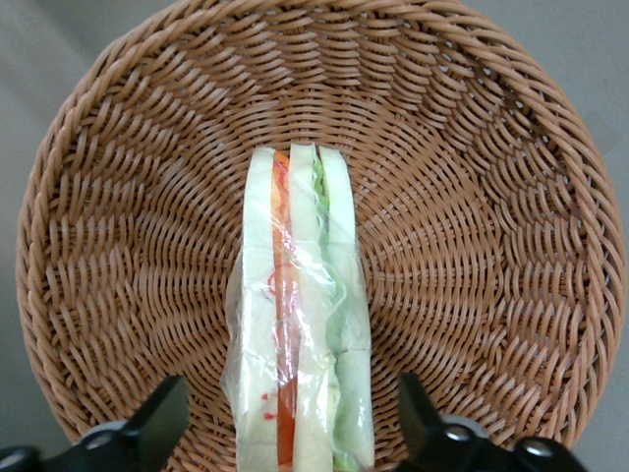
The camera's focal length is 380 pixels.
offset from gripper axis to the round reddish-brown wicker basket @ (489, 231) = 10.8 centimeters to the right and 4.9 centimeters up.
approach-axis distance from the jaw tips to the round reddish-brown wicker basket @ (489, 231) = 5.5 centimeters.
